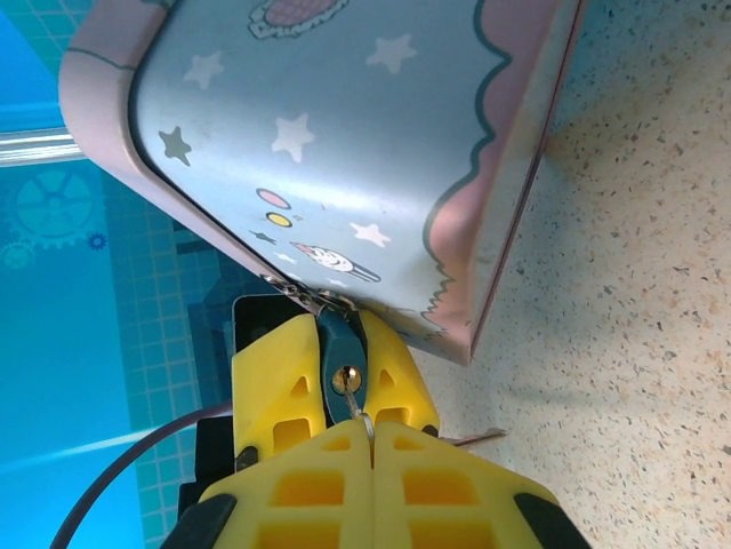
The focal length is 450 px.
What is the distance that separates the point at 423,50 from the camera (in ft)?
0.200

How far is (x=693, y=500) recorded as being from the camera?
0.580 ft

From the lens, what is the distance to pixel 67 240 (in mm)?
734

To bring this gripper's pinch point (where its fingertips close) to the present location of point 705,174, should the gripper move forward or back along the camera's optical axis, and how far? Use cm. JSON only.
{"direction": "forward", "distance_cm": 5.7}

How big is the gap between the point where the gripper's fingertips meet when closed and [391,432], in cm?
1.2

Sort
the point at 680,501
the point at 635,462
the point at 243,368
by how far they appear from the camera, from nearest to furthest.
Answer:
the point at 243,368 → the point at 680,501 → the point at 635,462

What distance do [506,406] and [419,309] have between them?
24.6cm

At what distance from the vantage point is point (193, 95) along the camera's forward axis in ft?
0.227

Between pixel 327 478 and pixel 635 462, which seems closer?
pixel 327 478

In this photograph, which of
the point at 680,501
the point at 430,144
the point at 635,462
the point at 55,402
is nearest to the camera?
the point at 430,144

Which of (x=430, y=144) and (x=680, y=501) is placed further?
(x=680, y=501)

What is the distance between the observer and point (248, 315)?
0.211 meters

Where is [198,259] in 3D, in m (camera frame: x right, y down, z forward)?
(-0.291, -0.034, 0.768)

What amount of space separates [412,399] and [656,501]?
14.9cm

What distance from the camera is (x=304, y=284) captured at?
13.2 cm

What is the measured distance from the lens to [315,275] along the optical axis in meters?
0.115

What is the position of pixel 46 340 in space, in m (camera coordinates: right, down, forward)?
(-0.508, 0.097, 0.700)

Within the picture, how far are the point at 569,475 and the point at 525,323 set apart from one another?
0.091 metres

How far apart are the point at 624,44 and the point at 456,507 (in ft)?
0.617

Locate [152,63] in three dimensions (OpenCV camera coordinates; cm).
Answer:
(-3.5, -3.5, 7.3)

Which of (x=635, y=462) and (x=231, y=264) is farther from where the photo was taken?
(x=231, y=264)

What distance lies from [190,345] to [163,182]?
2.333ft

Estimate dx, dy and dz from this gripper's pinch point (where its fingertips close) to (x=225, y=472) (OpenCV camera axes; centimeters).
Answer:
(-5.4, 3.7, 7.2)

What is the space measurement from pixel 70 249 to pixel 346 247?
81.1cm

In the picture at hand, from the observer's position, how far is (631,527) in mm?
215

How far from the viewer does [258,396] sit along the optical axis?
0.398 feet

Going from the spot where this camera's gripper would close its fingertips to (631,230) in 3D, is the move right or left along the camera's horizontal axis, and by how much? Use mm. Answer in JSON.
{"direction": "right", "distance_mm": 109}
